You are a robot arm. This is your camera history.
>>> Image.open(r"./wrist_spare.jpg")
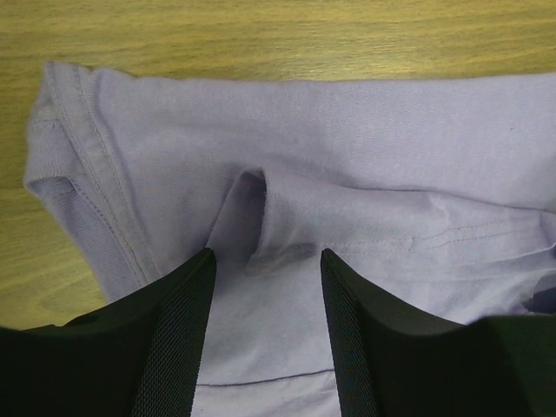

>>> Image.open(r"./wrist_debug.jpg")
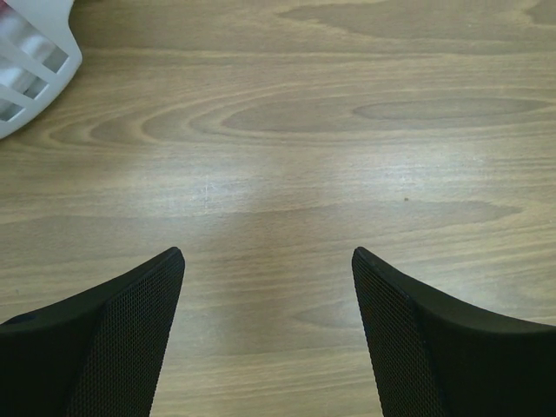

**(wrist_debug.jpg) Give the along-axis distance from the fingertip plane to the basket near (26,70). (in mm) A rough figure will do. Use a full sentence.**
Counting only the direction the gripper points, the basket near (26,70) is ahead of the jaw tips by 99 millimetres.

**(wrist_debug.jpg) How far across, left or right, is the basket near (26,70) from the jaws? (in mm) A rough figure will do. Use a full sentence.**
The left/right displacement of the basket near (26,70) relative to the tool tip is 134 millimetres left.

